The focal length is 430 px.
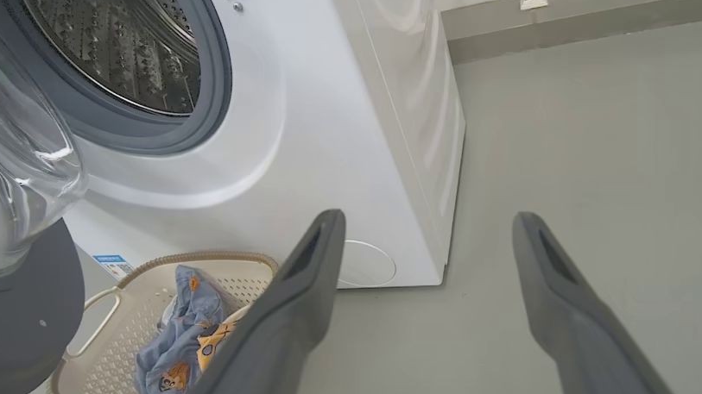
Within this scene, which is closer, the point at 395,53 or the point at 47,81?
the point at 395,53

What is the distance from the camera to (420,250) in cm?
53.7

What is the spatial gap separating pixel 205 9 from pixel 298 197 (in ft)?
0.738

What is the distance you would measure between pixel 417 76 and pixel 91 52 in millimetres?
431

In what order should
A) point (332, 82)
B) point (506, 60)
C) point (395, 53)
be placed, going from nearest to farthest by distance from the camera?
point (332, 82), point (395, 53), point (506, 60)

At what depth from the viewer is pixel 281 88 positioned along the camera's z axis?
0.428m

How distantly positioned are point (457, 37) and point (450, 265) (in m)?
0.673

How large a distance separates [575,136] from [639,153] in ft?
0.376

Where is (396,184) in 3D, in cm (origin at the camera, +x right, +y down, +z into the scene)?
(5.0, -1.4, 46.8)

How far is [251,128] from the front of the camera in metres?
0.490

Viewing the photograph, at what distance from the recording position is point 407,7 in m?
0.522

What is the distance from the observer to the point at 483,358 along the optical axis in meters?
0.505

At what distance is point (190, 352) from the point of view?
0.610 m

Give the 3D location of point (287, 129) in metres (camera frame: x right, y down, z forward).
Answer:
(-0.064, -0.070, 0.453)

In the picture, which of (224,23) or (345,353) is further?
(345,353)

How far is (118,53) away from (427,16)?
0.434 meters

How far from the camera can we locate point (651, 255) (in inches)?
19.92

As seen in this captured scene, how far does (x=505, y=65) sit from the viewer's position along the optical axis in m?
1.015

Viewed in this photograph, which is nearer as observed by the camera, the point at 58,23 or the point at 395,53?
the point at 395,53

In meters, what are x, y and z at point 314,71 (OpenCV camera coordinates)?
(-0.033, -0.116, 0.394)

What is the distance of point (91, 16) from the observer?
0.580m

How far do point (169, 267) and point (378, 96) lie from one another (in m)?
0.430

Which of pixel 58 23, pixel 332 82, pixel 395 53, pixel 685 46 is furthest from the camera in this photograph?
pixel 685 46
